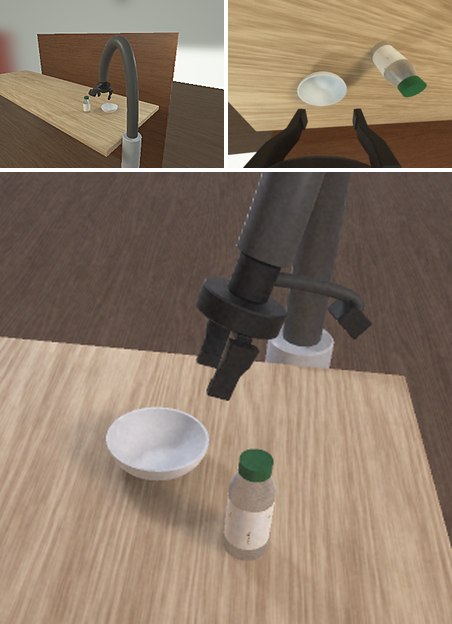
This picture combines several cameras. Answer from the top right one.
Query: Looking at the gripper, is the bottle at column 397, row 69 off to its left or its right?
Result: Right, no doubt.
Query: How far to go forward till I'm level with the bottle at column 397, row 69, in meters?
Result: Approximately 0.036 m.
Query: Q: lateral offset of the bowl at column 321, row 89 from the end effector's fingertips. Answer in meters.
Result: Estimate: 0.031 m to the left.
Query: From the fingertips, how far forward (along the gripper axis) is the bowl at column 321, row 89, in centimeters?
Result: Around 12.4 cm forward.
